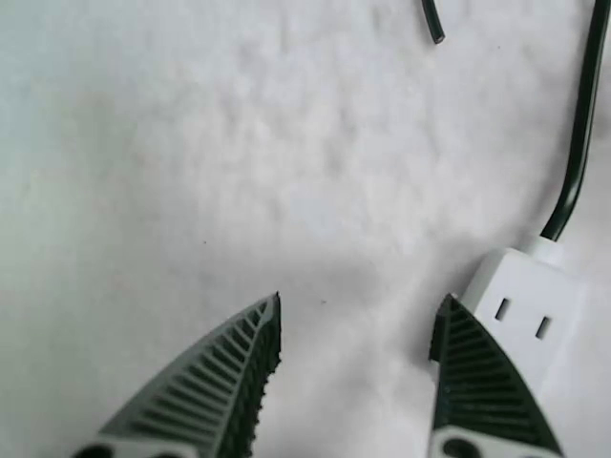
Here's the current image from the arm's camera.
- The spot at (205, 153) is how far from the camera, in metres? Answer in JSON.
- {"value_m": 0.167}
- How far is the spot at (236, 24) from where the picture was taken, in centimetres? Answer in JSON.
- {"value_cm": 16.7}
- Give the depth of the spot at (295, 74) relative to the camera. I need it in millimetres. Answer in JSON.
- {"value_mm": 162}
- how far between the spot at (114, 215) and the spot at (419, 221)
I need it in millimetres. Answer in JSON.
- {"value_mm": 119}
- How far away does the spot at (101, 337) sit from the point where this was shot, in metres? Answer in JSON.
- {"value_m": 0.172}
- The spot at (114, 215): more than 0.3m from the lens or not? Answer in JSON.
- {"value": false}
